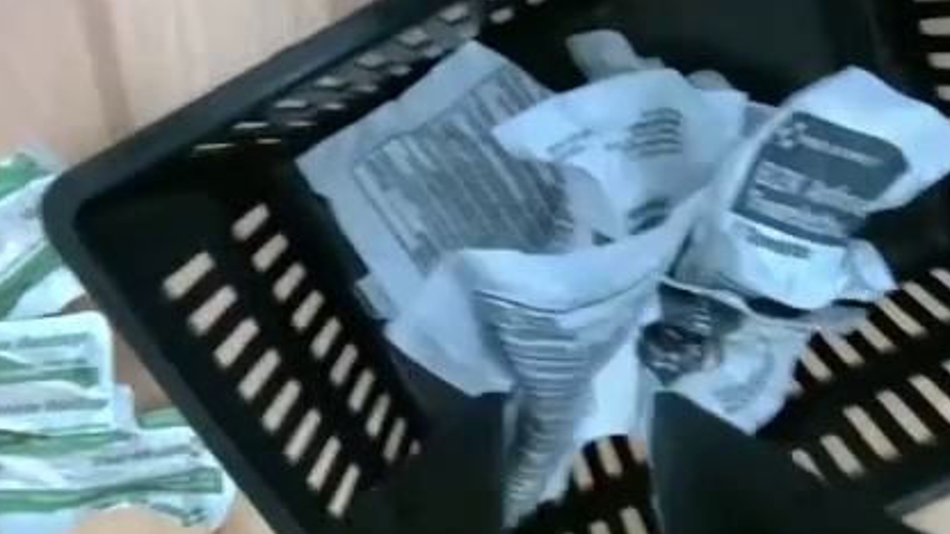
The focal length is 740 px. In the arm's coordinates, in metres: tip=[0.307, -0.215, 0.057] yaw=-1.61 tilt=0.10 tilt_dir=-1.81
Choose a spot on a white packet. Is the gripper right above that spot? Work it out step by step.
White packet: pixel (556, 439)
Going straight down, the gripper lands at: (563, 383)
Offset right in the image ≈ -0.002 m
Offset up in the image ≈ -0.010 m
Image right, in the arm's axes = (cos(yaw), sin(yaw)) = (cos(-1.61), sin(-1.61)) = (-0.039, -0.999)
Image up, in the arm's axes = (-sin(yaw), cos(yaw)) = (0.999, -0.039)
Move = offset right × image right + offset up × image up = -0.002 × (-0.039, -0.999) + (-0.010) × (0.999, -0.039) = (-0.010, 0.002) m
Goal = tip + move = (0.307, -0.215) + (-0.010, 0.002) = (0.297, -0.213) m
Distance to move = √((-0.010)² + 0.002²) = 0.010 m
Lined up (within 0.02 m)? 0.010 < 0.02, so yes
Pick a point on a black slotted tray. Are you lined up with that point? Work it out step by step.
Black slotted tray: pixel (341, 55)
Going straight down, the gripper lands at: (563, 383)
Offset right in the image ≈ -0.031 m
Offset up in the image ≈ 0.051 m
Image right, in the arm's axes = (cos(yaw), sin(yaw)) = (cos(-1.61), sin(-1.61)) = (-0.039, -0.999)
Image up, in the arm's axes = (-sin(yaw), cos(yaw)) = (0.999, -0.039)
Move = offset right × image right + offset up × image up = -0.031 × (-0.039, -0.999) + 0.051 × (0.999, -0.039) = (0.052, 0.029) m
Goal = tip + move = (0.307, -0.215) + (0.052, 0.029) = (0.359, -0.186) m
Distance to move = √(0.052² + 0.029²) = 0.060 m
Lined up (within 0.02 m)? 0.060 ≥ 0.02, so no
